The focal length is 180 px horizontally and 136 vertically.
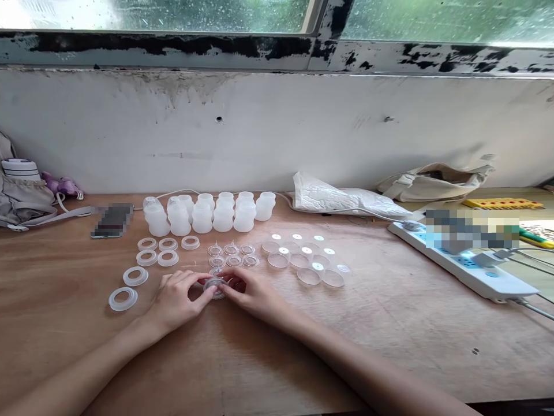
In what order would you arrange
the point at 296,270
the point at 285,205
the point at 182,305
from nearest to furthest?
the point at 182,305, the point at 296,270, the point at 285,205

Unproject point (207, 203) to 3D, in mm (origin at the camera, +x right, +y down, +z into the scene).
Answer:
(-153, -13, 397)

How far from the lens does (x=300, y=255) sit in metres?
0.462

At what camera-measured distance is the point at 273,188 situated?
69.5cm

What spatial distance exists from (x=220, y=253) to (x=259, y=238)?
11.5cm

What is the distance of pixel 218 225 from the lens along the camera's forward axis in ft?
1.442

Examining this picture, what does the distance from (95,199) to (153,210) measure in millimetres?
344

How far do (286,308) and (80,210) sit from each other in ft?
1.931

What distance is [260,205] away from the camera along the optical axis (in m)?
0.501

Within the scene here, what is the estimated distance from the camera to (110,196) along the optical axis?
482mm

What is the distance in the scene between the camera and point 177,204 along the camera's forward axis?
1.171ft

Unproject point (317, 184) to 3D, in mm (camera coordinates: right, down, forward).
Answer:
(109, -91, 611)

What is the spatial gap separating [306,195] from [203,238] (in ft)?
1.081

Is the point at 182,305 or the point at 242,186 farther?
the point at 242,186

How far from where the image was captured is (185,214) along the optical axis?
383mm

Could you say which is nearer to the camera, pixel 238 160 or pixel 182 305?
pixel 182 305

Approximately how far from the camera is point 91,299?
233mm

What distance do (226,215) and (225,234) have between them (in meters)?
0.073

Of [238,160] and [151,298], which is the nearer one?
[151,298]

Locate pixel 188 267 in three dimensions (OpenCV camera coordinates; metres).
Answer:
(-0.176, 0.165, 0.343)

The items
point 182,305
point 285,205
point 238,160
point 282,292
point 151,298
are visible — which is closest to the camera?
point 182,305

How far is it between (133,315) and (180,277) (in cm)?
11.3

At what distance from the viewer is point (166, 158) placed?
1.595 ft
